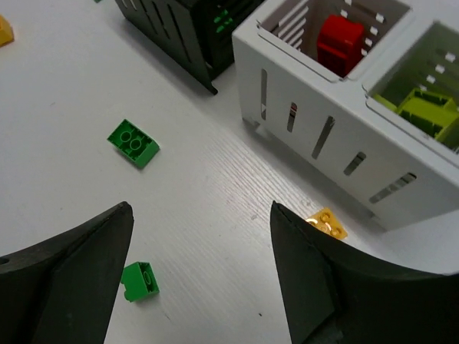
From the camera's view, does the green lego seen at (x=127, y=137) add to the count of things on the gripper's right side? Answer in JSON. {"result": "no"}
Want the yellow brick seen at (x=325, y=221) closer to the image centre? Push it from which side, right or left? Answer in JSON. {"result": "right"}
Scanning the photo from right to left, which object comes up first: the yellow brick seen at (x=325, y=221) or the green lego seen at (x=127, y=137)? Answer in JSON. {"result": "the yellow brick"}
